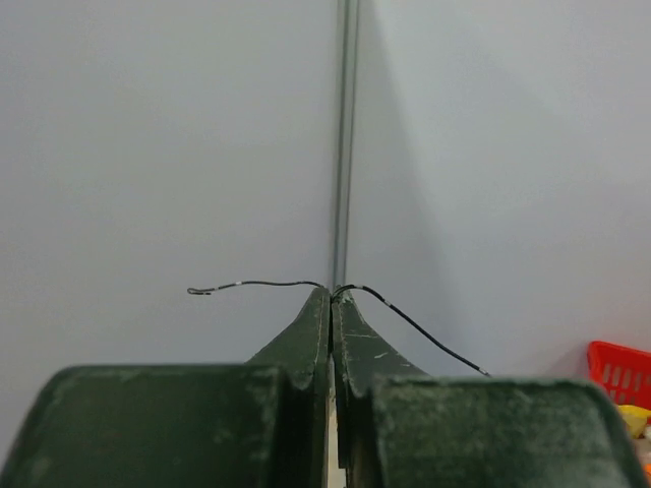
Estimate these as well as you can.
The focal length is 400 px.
Measured from the camera, point [294, 356] is 8.2 cm away.
Measured from the camera, point [381, 217] is 78.2 cm away.
Measured from the camera, point [527, 131] is 63.7 cm away.
Measured from the camera, point [588, 203] is 63.9 cm away.
Measured from the camera, point [317, 456] is 6.9 cm away.
Measured from the camera, point [123, 277] is 70.8 cm away.
The range from the camera to point [453, 249] is 75.2 cm.
Point [453, 249] lies at a distance from point [294, 356] of about 71.1 cm.
